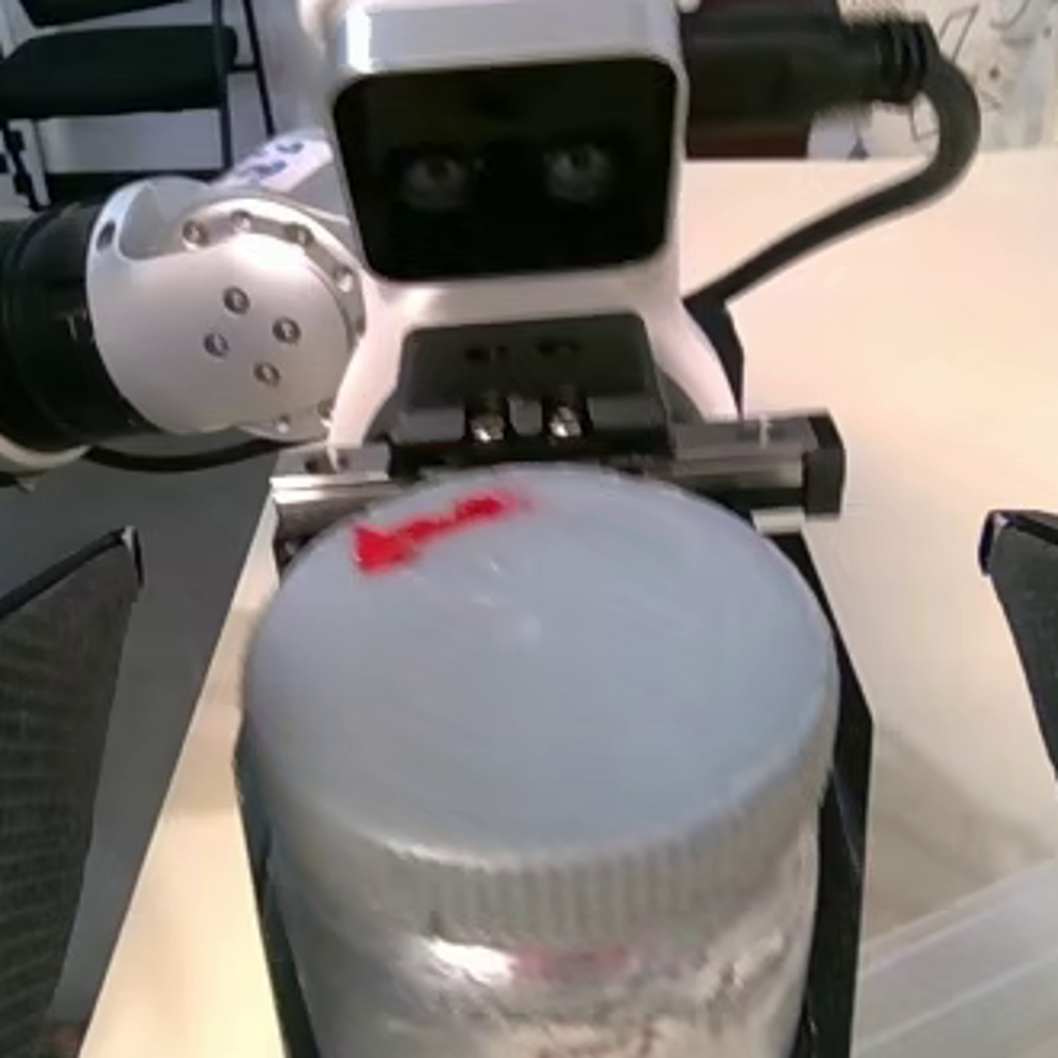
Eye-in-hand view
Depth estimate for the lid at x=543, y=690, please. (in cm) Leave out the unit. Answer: 9.6
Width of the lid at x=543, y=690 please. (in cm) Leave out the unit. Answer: 4.6
